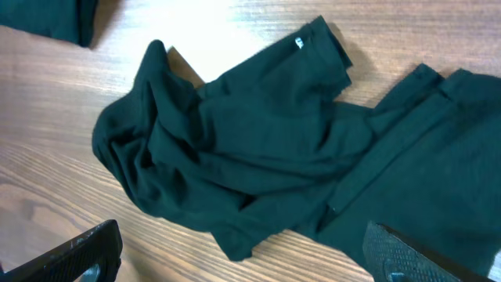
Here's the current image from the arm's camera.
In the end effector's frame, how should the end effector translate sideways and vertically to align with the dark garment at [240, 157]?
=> 1.0 cm to the left, then 7.0 cm down
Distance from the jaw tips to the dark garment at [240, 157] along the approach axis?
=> 18.8 cm
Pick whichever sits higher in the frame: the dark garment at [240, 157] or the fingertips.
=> the dark garment at [240, 157]
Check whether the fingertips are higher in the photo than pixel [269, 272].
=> yes
